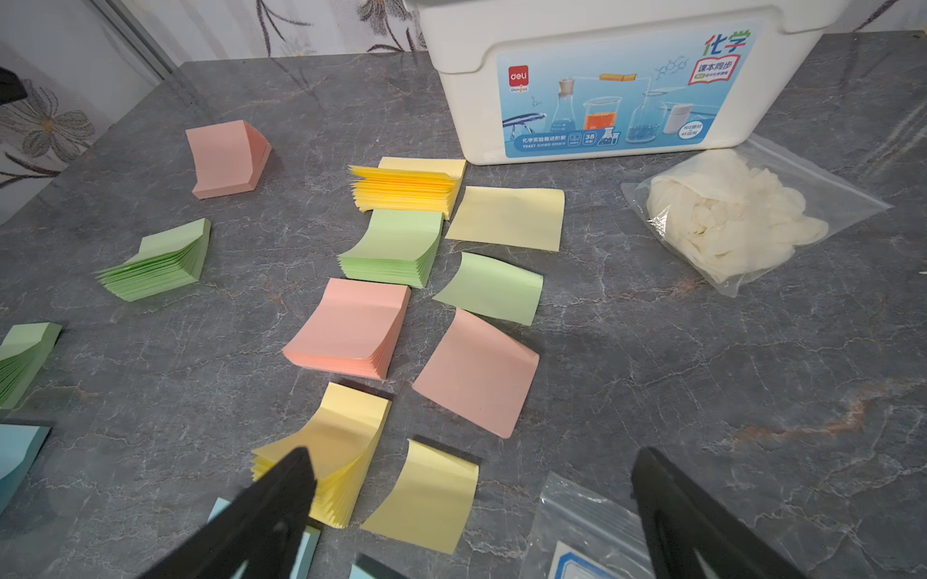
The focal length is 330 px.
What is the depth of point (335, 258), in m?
0.34
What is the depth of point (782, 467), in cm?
19.7
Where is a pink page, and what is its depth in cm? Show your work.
Position in the image: (478, 375)
Endpoints: (436, 348), (525, 398)
Span in the image = √((525 − 436)² + (398 − 348)²) = 102 px
Actual span ≈ 7.6 cm
Depth = focal length × actual span ÷ span in the image = 330 × 7.6 ÷ 102 = 24.6 cm
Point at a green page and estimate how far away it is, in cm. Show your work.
Position in the image: (490, 288)
Endpoints: (454, 276), (538, 304)
Span in the image = √((538 − 454)² + (304 − 276)²) = 89 px
Actual span ≈ 7.7 cm
Depth = focal length × actual span ÷ span in the image = 330 × 7.7 ÷ 89 = 28.6 cm
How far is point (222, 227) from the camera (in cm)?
39.4
